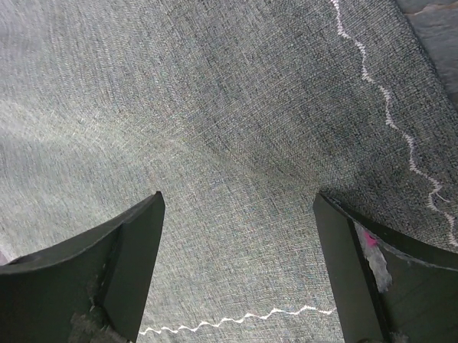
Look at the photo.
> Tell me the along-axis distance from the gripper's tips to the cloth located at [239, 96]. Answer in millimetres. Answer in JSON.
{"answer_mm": 50}
